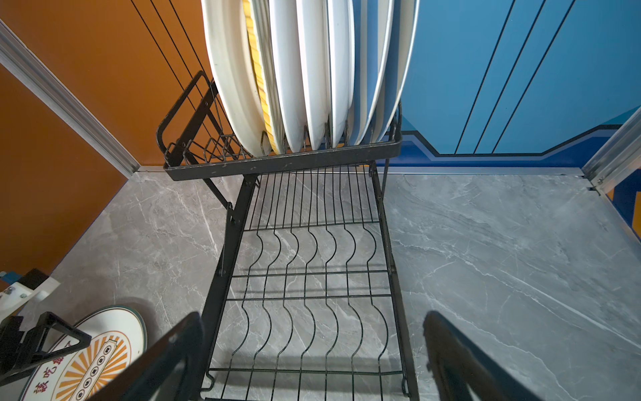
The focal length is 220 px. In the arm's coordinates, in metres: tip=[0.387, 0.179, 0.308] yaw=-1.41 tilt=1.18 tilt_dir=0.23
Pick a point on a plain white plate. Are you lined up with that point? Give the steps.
Plain white plate: at (319, 103)
Going straight down, the gripper lands at: (351, 379)
Error right in the picture: about 0.003 m
Error up in the picture: about 0.171 m
Picture right, in the arm's axes = (cos(yaw), sin(yaw)) = (cos(-1.41), sin(-1.41)) = (0.160, -0.987)
Picture up, in the arm's axes = (-sin(yaw), cos(yaw)) = (0.987, 0.160)
Move = error right * picture right + error up * picture up = 0.003 * (0.160, -0.987) + 0.171 * (0.987, 0.160) = (0.169, 0.024) m
Goal = tip + move = (0.387, 0.179) + (0.169, 0.024) = (0.556, 0.203) m
Distance to move = sqrt(0.169^2 + 0.024^2) = 0.171 m
Lined up (within 0.02 m)? 0.171 >= 0.02, so no
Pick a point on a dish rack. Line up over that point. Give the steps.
Dish rack: at (305, 324)
Going straight down, the gripper lands at: (351, 379)
Error right in the picture: about -0.066 m
Error up in the picture: about 0.066 m
Picture right, in the arm's axes = (cos(yaw), sin(yaw)) = (cos(-1.41), sin(-1.41)) = (0.160, -0.987)
Picture up, in the arm's axes = (-sin(yaw), cos(yaw)) = (0.987, 0.160)
Move = error right * picture right + error up * picture up = -0.066 * (0.160, -0.987) + 0.066 * (0.987, 0.160) = (0.055, 0.076) m
Goal = tip + move = (0.387, 0.179) + (0.055, 0.076) = (0.442, 0.255) m
Distance to move = sqrt(0.055^2 + 0.076^2) = 0.094 m
Lined up before the move (within 0.02 m)? 0.094 >= 0.02, so no
